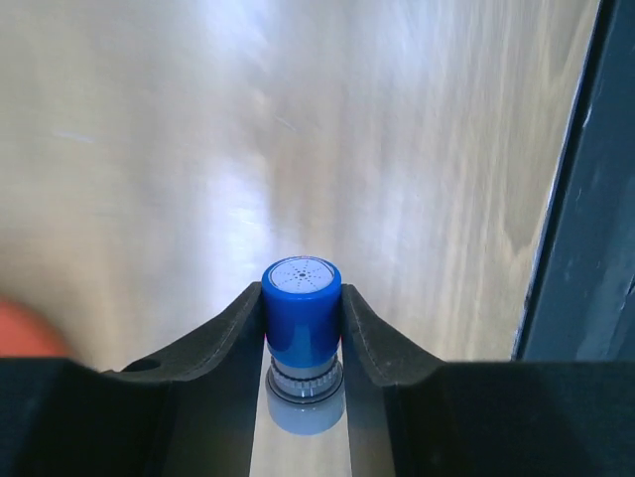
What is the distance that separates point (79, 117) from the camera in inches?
8.56

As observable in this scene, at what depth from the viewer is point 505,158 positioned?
0.240 meters

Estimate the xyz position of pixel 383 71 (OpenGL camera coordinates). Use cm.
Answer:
(3.6, 9.8, -22.0)

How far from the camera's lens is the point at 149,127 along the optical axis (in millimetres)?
221

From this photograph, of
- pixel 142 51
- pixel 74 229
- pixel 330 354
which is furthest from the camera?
pixel 74 229

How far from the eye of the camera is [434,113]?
22.9 centimetres

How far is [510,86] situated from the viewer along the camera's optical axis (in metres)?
0.227

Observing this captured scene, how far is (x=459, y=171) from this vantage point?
0.788 feet

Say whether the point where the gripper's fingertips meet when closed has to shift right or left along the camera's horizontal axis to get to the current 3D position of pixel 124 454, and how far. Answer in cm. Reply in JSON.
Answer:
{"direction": "left", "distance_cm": 1.6}

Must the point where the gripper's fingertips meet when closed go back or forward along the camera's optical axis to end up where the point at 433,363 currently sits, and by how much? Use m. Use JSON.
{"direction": "back", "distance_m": 0.074}

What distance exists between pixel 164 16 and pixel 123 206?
0.109 m

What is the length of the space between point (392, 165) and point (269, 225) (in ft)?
0.276

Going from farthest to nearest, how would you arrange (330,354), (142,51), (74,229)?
1. (74,229)
2. (142,51)
3. (330,354)

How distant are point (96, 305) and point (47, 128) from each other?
11.1cm

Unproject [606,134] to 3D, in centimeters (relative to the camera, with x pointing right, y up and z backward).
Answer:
(17.9, 6.8, -23.9)

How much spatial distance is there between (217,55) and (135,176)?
0.278 ft

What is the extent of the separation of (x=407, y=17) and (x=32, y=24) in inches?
7.87

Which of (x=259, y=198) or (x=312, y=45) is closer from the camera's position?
(x=312, y=45)

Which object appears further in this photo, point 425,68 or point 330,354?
point 425,68

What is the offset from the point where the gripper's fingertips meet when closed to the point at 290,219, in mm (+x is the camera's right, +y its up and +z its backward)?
(-12, 34, -94)

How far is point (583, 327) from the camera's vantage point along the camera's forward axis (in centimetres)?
28.1

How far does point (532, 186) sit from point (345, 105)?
0.426 feet

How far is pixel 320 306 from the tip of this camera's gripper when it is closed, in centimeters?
2.6

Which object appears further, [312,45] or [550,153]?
[550,153]

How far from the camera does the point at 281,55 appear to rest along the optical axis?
0.214 metres

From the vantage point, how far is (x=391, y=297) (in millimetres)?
264

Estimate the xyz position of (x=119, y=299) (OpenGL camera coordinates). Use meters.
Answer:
(-0.131, -0.037, -0.252)
